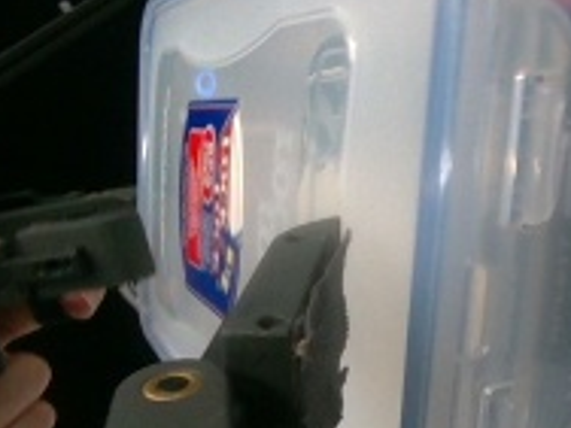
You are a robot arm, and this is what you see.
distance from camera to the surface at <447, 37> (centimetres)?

9

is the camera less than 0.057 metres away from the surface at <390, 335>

no

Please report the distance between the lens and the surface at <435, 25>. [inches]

3

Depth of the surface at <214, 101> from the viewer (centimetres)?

22

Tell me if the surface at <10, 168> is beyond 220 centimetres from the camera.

no

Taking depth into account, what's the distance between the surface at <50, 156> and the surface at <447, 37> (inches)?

43

